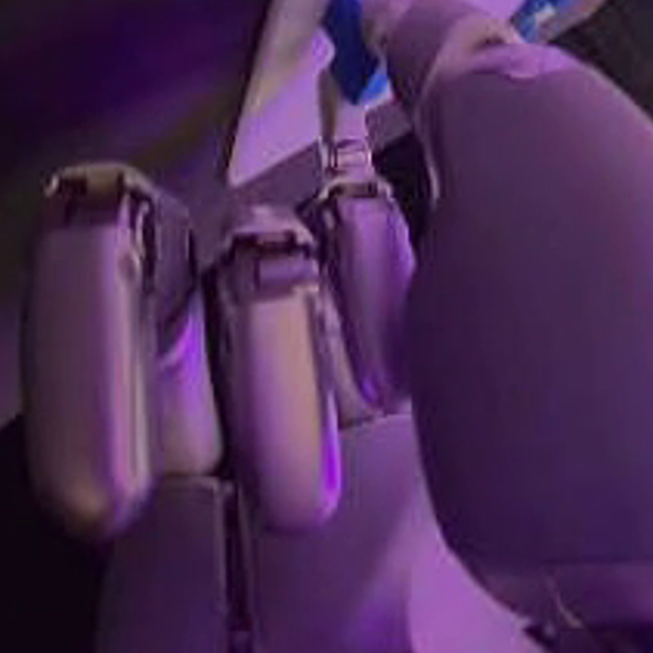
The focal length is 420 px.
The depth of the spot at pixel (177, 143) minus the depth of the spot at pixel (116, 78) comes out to 4.3 centimetres.
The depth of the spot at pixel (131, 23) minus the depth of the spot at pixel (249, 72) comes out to -4.5 centimetres.
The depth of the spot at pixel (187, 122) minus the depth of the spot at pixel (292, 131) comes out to -4.6 centimetres.
